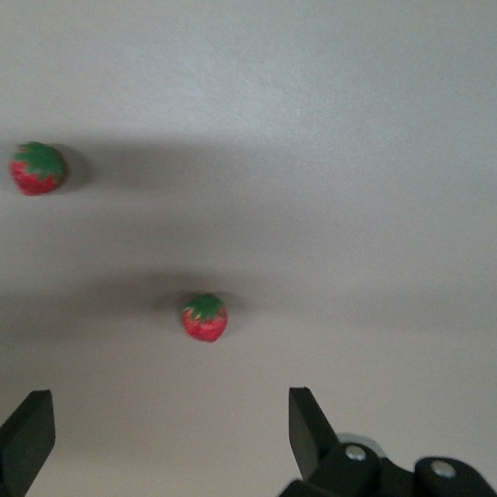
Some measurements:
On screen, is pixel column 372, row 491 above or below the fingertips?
below
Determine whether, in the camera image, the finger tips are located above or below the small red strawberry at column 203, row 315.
below
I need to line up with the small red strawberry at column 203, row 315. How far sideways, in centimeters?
right: 1.6 cm
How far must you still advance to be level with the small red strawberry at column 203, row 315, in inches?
about 4.8 in
